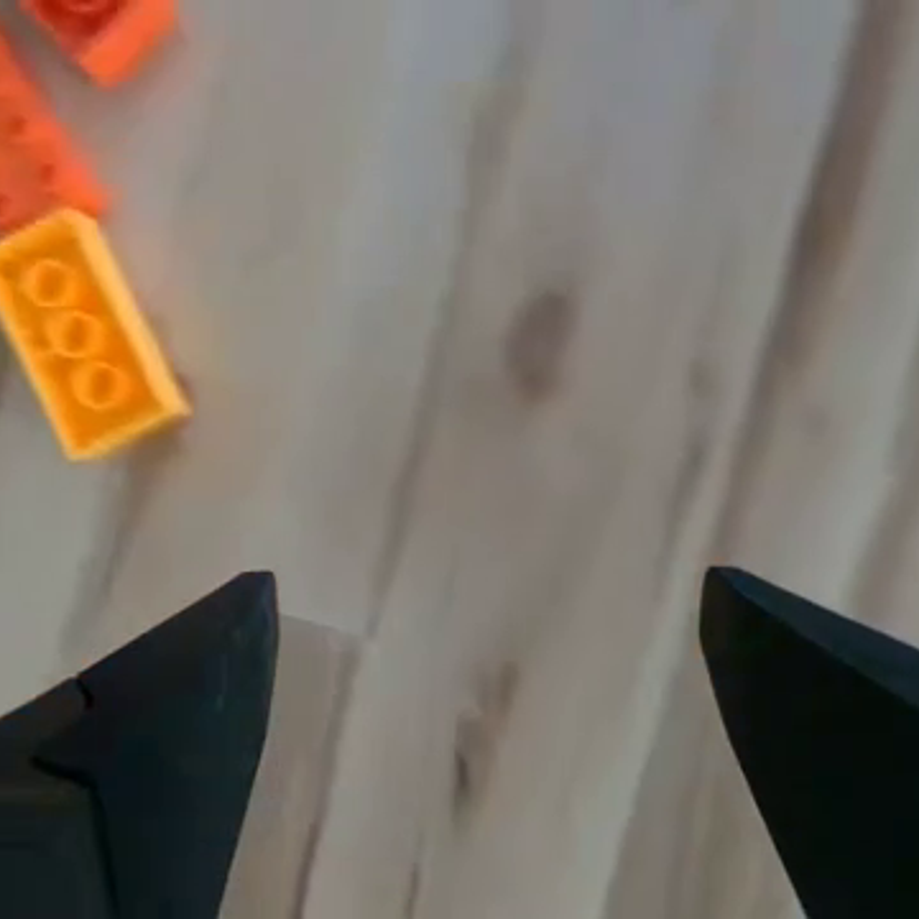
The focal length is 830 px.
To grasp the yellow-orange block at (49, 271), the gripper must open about 4 centimeters.
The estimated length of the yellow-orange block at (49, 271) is 7 centimeters.
